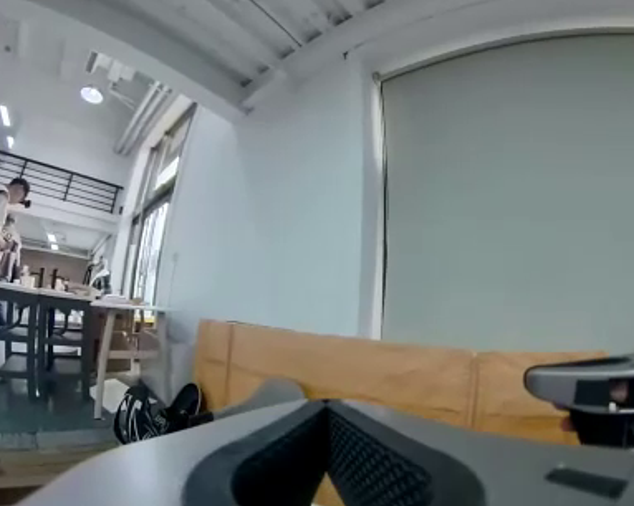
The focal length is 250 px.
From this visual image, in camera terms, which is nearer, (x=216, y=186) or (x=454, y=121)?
(x=454, y=121)

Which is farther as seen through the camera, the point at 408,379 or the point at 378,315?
the point at 378,315

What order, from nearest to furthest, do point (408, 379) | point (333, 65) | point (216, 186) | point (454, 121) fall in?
point (408, 379) → point (454, 121) → point (333, 65) → point (216, 186)

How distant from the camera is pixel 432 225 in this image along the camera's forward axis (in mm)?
1066

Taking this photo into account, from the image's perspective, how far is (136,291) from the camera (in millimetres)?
3957

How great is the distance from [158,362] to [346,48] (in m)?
2.534

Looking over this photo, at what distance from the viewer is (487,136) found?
3.214 ft

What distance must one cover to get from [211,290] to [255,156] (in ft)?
3.362

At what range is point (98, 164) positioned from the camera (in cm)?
508.5

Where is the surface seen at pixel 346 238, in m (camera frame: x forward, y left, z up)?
(1.106, -0.133, 0.064)

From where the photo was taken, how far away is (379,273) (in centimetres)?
115.0

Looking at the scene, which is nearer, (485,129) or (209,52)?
(485,129)

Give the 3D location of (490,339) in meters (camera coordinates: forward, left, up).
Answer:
(0.817, -0.680, -0.331)

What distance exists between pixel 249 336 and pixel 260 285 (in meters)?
0.297

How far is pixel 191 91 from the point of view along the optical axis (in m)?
1.654

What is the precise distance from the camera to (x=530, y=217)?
81.8 centimetres

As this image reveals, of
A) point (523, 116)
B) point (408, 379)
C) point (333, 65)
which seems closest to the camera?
point (408, 379)

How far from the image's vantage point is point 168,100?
4343 millimetres

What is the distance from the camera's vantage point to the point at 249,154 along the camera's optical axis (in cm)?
180.2

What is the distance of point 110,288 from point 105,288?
0.338 feet

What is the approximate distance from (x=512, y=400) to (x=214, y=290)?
5.754 feet

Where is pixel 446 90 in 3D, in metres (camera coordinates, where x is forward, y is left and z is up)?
(1.146, -0.690, 0.899)

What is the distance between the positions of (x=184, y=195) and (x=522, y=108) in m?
2.817
